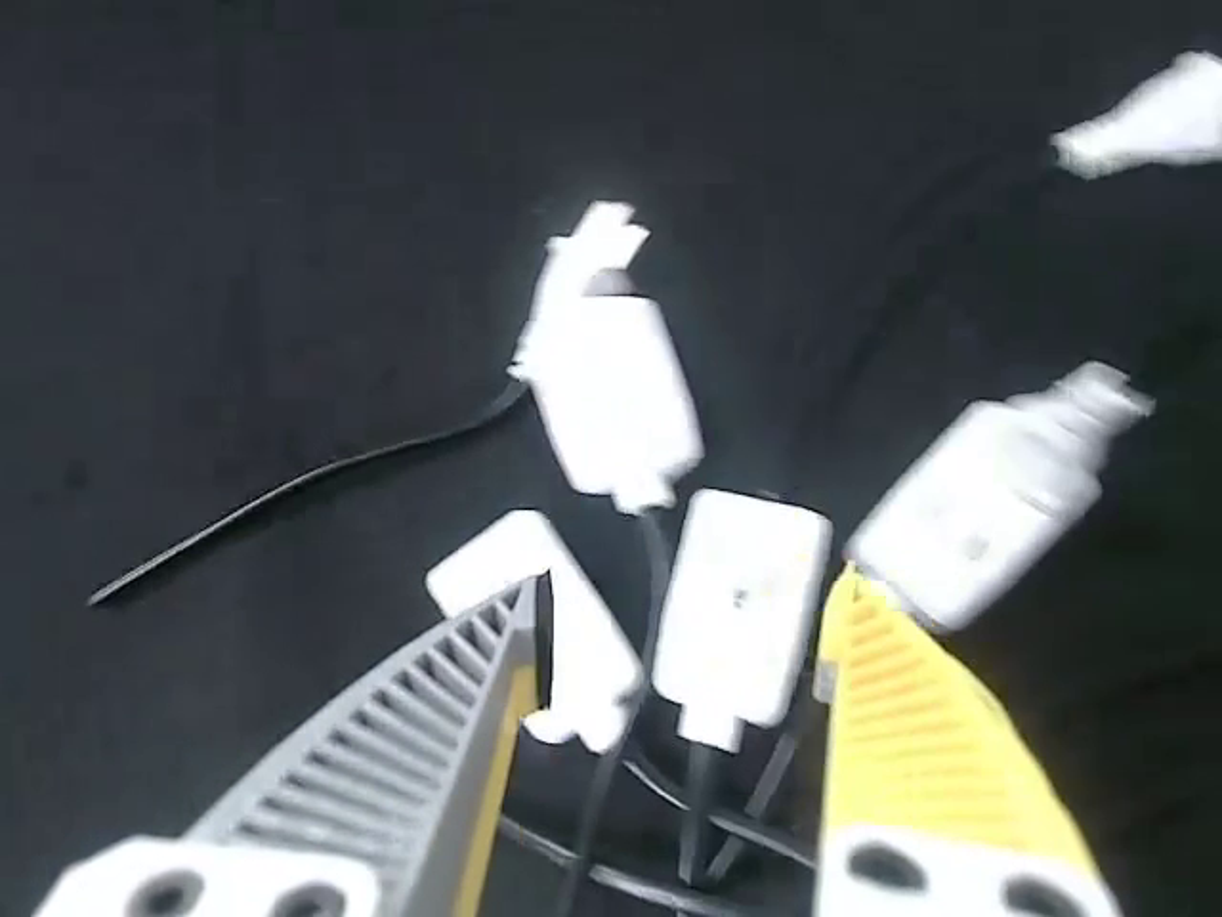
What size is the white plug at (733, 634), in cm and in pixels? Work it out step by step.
Real size ≈ 5.5 cm
Endpoints: (710, 743), (763, 500)
Apparent size = √((763 − 710)² + (743 − 500)²) = 249 px
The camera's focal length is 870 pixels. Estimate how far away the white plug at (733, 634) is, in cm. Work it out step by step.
Distance from the camera = focal length × real size / apparent size = 870 × 5.5 / 249 = 19.2 cm
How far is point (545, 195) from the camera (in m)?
0.258
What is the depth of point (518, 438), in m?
0.233
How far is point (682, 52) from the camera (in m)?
0.268
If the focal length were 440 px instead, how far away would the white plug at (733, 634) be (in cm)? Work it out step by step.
Distance from the camera = focal length × real size / apparent size = 440 × 5.5 / 249 = 9.7 cm
